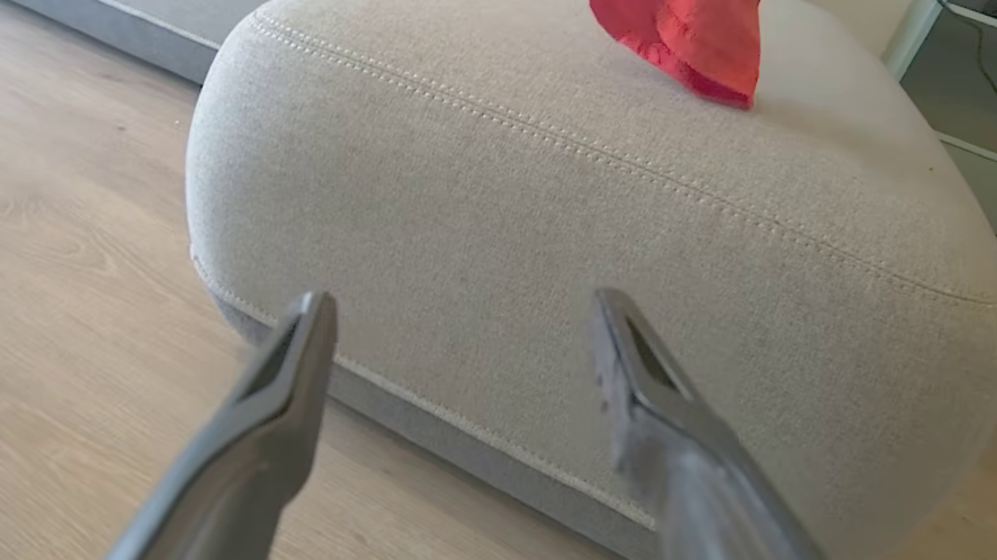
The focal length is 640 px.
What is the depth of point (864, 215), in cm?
34.4
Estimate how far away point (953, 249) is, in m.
0.34
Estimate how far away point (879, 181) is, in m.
0.37
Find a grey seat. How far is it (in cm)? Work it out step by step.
Location: (566, 210)
Endpoints: (240, 25), (992, 428)
Span in the image = √((992 - 240)² + (428 - 25)²) = 853 px
Physical span ≈ 51.7 cm
Depth = focal length × physical span / span in the image = 640 × 51.7 / 853 = 38.8 cm
